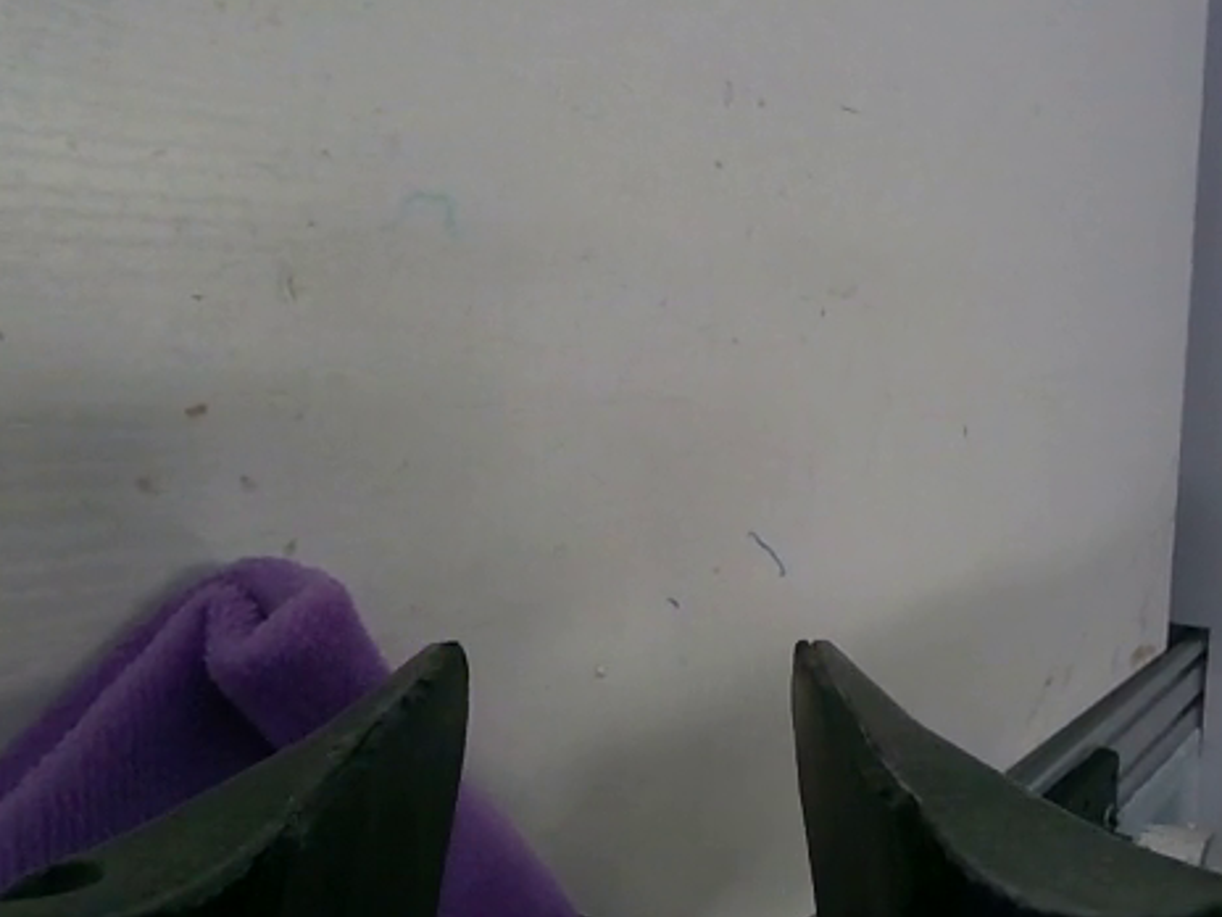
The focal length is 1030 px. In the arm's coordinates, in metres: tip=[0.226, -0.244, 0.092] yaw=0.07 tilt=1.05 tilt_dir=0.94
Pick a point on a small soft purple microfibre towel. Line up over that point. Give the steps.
Small soft purple microfibre towel: at (246, 660)
Spot straight below the gripper: (326, 571)
Gap right in the image ≈ -0.028 m
Gap up in the image ≈ -0.007 m
Image right, in the arm's axes = (cos(yaw), sin(yaw)) = (cos(0.07), sin(0.07)) = (0.998, 0.070)
Image up, in the arm's axes = (-sin(yaw), cos(yaw)) = (-0.070, 0.998)
Move = gap right · image right + gap up · image up = -0.028 · (0.998, 0.070) + (-0.007) · (-0.070, 0.998) = (-0.027, -0.009) m
Goal = tip + move = (0.226, -0.244) + (-0.027, -0.009) = (0.199, -0.253) m
Distance to move = √((-0.027)² + (-0.009)²) = 0.028 m
Lined up to begin with (within 0.02 m)? 0.028 ≥ 0.02, so no
